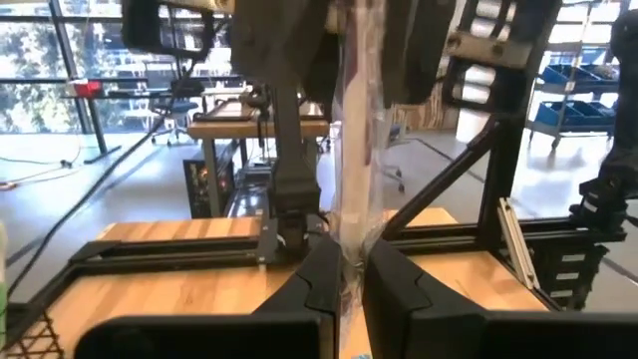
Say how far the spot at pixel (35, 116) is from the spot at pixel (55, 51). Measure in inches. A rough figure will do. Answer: 34 in
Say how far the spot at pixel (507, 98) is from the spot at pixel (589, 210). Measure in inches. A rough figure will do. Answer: 25 in
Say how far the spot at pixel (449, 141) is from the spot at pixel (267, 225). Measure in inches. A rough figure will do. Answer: 161 in
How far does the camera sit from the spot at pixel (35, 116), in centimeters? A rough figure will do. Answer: Roughly 397 cm.
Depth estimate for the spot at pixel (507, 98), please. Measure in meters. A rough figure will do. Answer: Maybe 0.16 m.
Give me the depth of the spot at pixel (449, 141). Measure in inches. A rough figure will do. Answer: It's about 168 in away.
